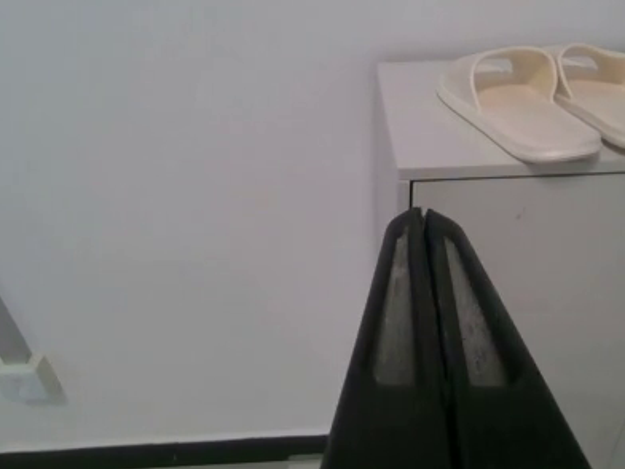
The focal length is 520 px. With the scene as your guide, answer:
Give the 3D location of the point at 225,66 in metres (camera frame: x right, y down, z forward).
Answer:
(-0.081, -0.161, 0.517)

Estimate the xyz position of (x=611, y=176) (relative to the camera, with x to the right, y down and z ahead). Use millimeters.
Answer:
(186, -37, 303)

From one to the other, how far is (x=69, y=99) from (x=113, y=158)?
0.07 m

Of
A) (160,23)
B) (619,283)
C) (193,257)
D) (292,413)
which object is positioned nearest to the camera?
(619,283)

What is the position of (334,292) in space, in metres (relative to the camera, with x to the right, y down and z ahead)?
(0.028, 0.074, 0.658)

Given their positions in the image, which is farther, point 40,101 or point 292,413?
point 292,413

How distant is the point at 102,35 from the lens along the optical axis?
1.663 feet

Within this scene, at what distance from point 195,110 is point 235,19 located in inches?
3.87

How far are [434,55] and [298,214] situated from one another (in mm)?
226

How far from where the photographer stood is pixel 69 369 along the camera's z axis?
73.9cm

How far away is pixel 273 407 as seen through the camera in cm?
78.1

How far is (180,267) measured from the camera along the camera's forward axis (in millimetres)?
643

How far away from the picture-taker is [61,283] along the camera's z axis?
660 millimetres

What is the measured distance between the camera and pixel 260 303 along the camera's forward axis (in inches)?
26.40

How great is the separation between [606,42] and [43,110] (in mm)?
563

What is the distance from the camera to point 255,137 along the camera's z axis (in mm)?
554

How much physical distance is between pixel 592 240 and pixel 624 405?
0.667 feet

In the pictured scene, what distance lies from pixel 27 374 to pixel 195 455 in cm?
27.0

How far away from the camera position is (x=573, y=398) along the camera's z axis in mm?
423

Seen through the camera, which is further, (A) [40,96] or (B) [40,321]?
(B) [40,321]

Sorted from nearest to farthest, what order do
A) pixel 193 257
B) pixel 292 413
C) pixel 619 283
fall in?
1. pixel 619 283
2. pixel 193 257
3. pixel 292 413

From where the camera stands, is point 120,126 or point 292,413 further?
point 292,413

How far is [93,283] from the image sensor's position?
65.9cm
